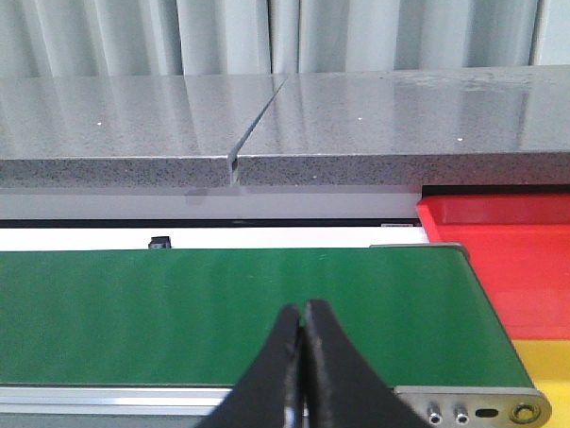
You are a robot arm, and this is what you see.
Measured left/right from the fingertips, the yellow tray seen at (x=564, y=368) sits 18.4 centimeters to the right.
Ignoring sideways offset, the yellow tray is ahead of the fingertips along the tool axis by 17.6 centimeters.
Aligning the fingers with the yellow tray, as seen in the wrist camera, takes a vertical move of 15.0 centimeters down.
